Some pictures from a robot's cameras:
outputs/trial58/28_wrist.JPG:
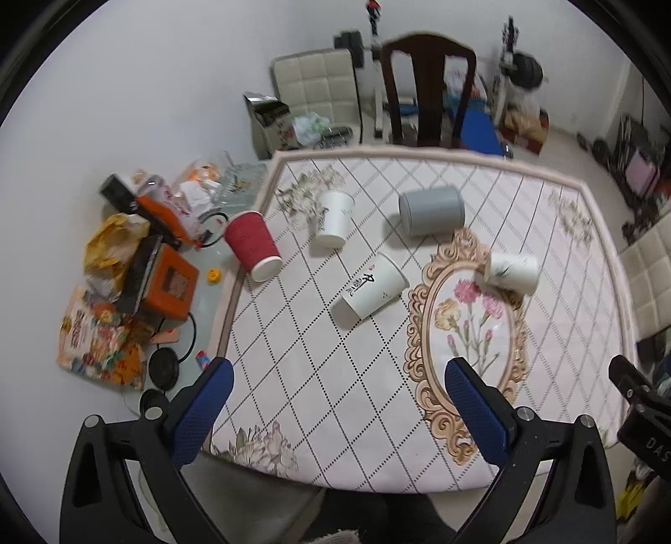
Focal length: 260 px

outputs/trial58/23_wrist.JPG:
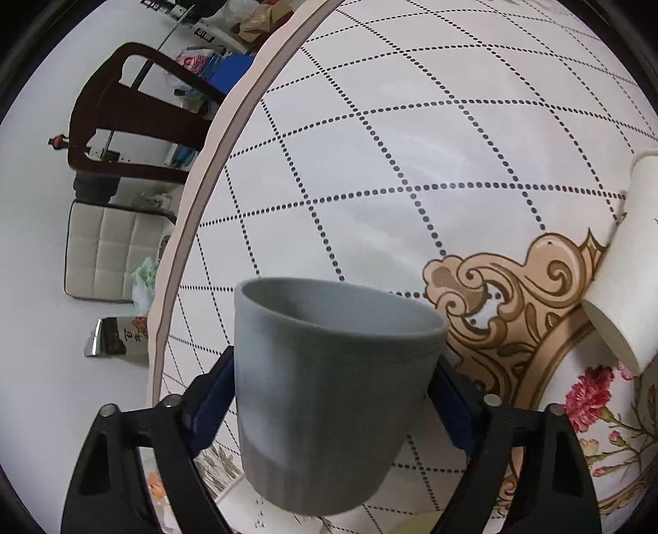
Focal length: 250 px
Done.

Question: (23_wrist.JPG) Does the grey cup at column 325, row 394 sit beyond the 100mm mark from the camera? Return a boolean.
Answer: False

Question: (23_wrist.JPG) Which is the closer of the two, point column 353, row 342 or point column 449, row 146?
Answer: point column 353, row 342

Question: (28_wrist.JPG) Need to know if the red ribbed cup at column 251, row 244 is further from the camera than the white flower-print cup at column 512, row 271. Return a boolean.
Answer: True

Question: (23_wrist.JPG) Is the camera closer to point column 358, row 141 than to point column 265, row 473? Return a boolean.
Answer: False

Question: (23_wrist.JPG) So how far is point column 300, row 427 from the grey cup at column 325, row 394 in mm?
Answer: 16

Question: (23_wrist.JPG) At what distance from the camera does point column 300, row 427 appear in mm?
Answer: 68

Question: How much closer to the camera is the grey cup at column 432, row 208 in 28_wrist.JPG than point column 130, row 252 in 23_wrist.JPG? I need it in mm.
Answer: 356

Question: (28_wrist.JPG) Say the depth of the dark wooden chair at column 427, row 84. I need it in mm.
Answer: 785

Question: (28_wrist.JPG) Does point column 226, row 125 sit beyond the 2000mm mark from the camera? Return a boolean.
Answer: False

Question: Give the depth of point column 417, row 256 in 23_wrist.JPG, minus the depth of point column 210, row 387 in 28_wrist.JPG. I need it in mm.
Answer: 31

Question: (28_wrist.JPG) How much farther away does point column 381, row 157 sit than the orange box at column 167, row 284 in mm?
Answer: 147

